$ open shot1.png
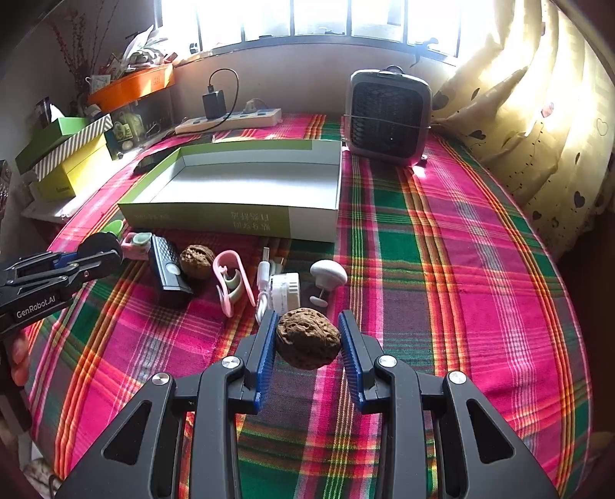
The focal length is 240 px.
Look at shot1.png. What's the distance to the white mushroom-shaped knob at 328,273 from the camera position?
15.1 cm
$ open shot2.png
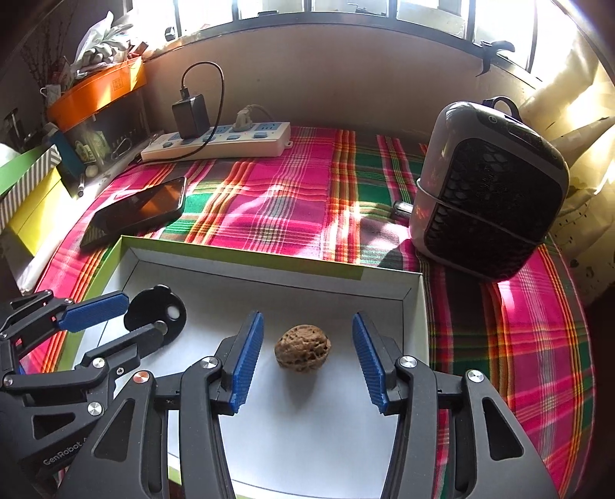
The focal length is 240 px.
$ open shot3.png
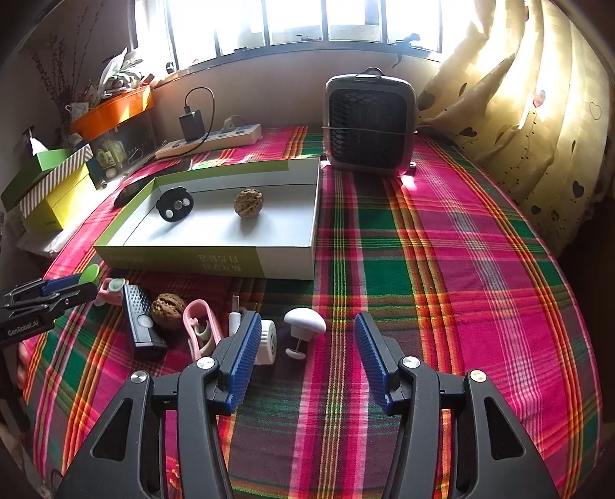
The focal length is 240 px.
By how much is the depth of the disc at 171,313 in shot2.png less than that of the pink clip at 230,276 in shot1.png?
2.8 cm
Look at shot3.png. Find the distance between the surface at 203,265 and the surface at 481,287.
23.1 cm
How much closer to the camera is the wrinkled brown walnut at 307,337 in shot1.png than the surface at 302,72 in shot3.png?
33.4 cm
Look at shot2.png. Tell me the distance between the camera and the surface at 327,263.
14.1 cm
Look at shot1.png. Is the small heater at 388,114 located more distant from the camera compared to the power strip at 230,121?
No
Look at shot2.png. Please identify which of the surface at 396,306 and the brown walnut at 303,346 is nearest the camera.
The brown walnut at 303,346
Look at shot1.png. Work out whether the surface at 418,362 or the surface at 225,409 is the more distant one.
The surface at 418,362
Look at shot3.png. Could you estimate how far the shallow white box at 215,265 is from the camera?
17.4 cm
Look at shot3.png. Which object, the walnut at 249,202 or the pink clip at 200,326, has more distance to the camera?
The walnut
